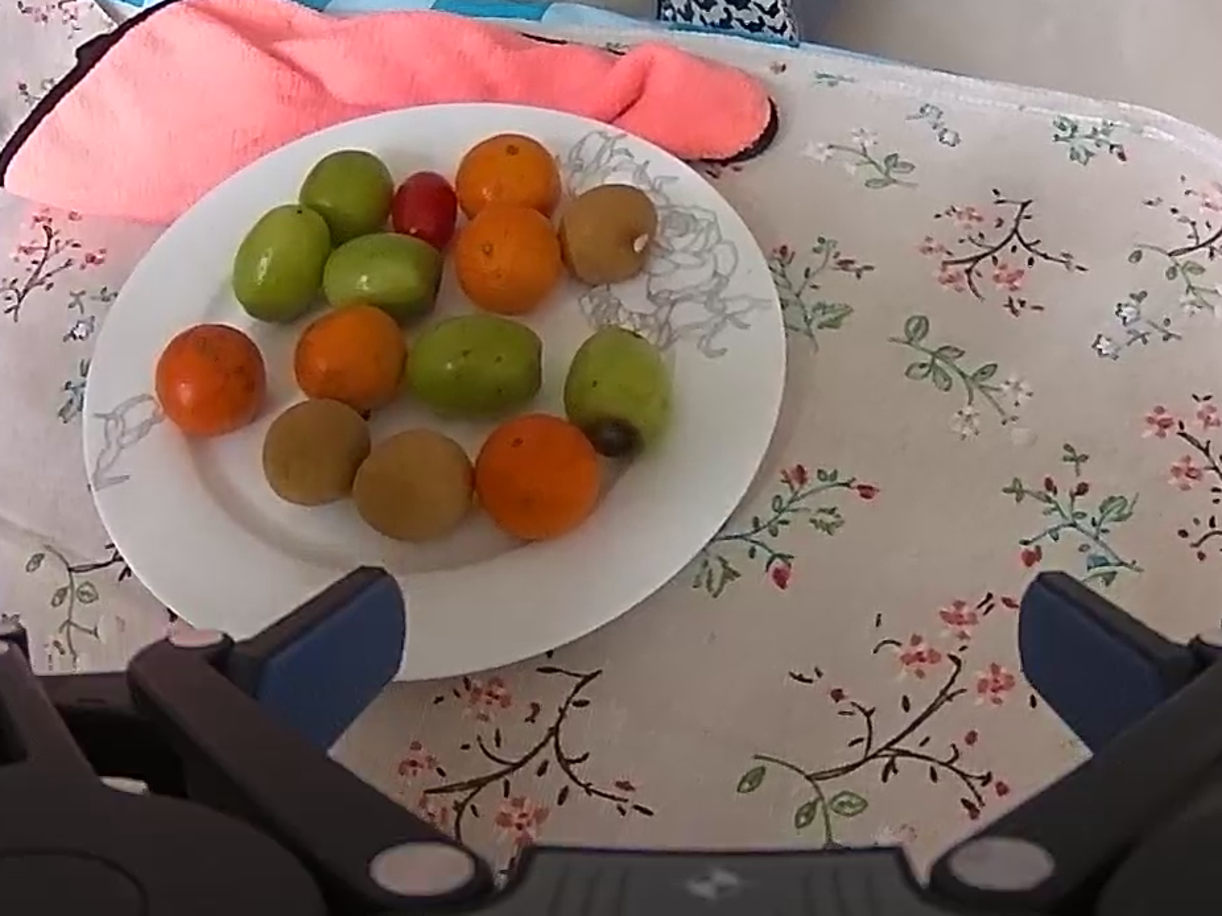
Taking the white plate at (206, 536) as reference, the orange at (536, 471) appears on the right side in the photo.
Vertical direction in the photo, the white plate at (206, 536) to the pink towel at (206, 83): up.
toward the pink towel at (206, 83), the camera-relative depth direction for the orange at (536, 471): farther
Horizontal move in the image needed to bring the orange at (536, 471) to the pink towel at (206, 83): left.
